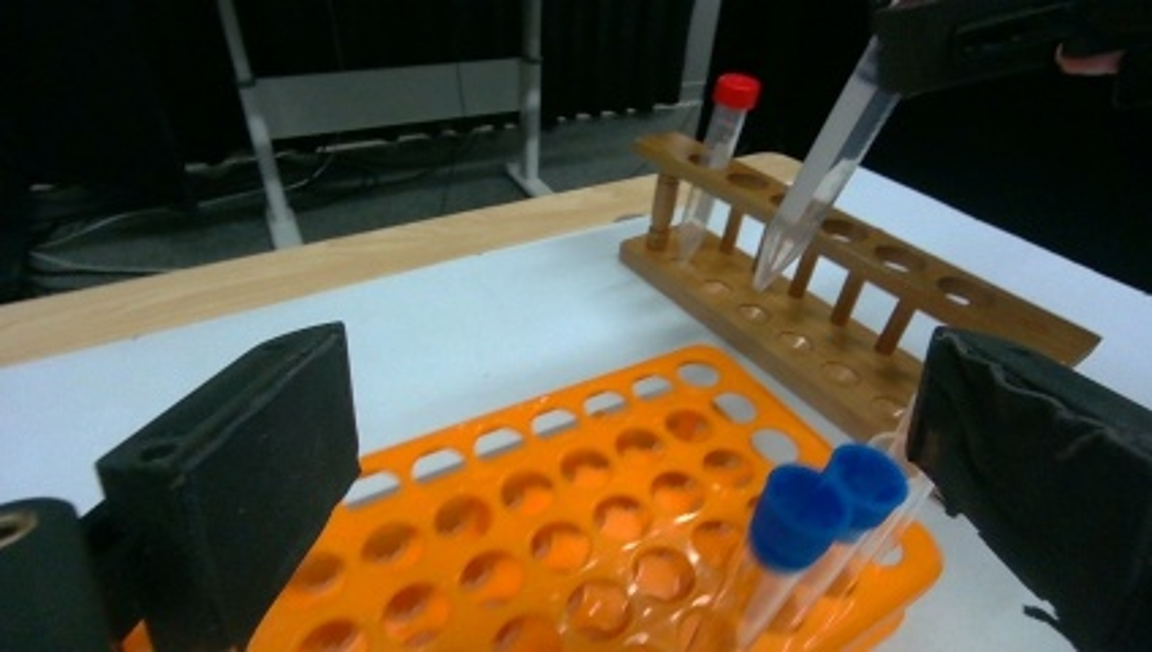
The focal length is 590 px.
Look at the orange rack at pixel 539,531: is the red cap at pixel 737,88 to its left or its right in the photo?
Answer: Right
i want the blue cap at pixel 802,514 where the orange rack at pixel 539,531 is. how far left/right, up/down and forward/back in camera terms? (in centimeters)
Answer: Left 5 cm; down 3 cm; forward 7 cm
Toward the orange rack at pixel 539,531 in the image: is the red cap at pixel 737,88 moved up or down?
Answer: Down
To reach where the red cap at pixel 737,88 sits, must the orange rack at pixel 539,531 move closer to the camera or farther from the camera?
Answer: Farther
